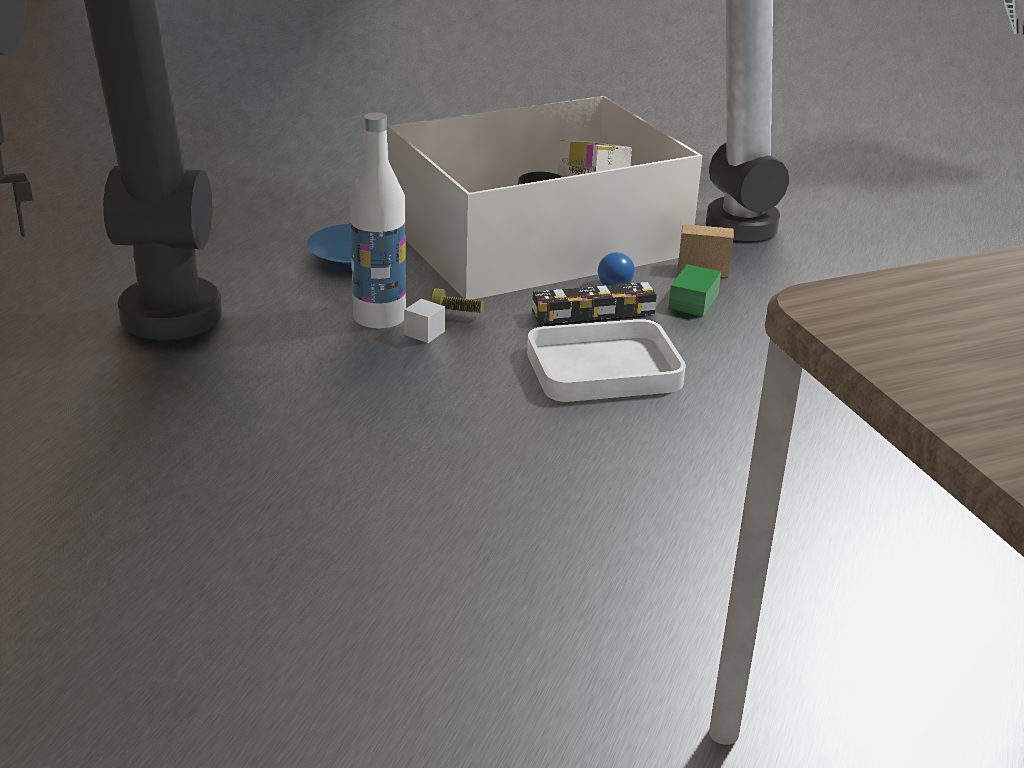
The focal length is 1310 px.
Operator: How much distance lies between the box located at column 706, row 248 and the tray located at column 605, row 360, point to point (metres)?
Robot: Roughly 0.33 m.
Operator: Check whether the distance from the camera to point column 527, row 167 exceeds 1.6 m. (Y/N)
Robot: Y.
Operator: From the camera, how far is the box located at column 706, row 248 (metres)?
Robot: Roughly 2.02 m.
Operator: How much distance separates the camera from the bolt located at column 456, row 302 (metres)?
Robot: Roughly 1.89 m.
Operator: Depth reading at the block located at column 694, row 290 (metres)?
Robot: Roughly 1.92 m.
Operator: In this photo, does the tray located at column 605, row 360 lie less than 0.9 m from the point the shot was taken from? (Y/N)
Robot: N.
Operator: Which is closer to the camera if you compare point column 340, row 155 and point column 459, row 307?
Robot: Point column 459, row 307.
